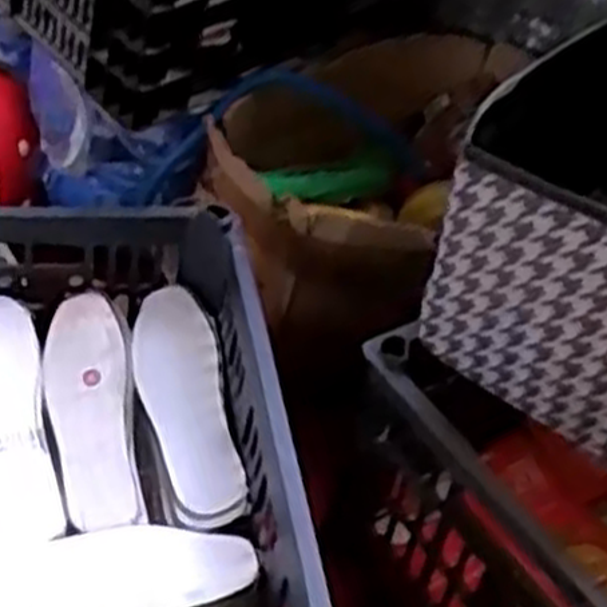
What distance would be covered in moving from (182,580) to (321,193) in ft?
1.500

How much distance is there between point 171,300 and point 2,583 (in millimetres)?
299

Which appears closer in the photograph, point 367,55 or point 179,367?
point 179,367

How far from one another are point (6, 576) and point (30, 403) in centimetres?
15.8

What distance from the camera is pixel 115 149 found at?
41.61 inches

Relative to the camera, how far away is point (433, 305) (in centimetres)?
75.7

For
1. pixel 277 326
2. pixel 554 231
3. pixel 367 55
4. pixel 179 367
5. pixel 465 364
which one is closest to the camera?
pixel 554 231

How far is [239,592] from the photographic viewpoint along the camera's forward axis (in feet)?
2.306

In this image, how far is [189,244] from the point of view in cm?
87.4

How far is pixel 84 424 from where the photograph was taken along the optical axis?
2.676ft

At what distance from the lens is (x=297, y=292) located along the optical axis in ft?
3.042

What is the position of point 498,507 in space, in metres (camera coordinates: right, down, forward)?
(0.129, 0.136, 0.746)

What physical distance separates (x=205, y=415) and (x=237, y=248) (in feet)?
0.445

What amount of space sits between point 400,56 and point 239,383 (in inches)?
18.20

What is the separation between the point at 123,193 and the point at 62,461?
34.5 centimetres

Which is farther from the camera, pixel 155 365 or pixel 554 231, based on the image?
pixel 155 365

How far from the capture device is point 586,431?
735 millimetres

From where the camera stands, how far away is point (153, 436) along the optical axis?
0.824m

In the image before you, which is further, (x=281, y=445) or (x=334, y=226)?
(x=334, y=226)

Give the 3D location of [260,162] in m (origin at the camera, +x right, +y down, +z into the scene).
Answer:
(-0.043, -0.139, 1.036)

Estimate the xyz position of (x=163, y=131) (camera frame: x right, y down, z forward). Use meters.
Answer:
(-0.128, -0.157, 0.955)

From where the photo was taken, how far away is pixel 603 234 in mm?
647

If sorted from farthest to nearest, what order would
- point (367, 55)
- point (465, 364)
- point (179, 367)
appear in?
1. point (367, 55)
2. point (179, 367)
3. point (465, 364)
